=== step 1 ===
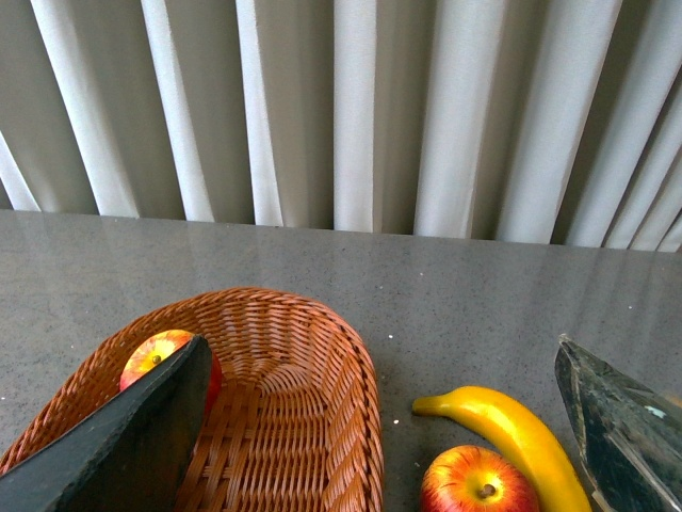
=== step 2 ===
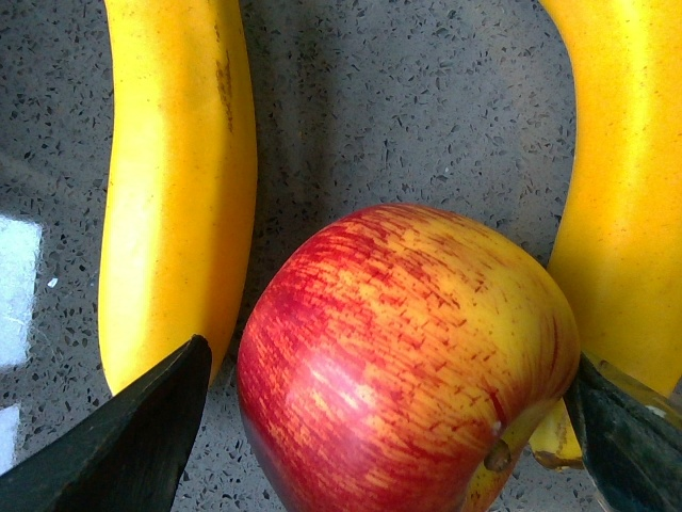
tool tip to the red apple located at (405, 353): 1.3 in
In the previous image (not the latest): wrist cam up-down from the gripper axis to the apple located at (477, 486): 7.3 in down
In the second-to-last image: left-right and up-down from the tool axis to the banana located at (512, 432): 4.9 in to the right, 8.2 in down
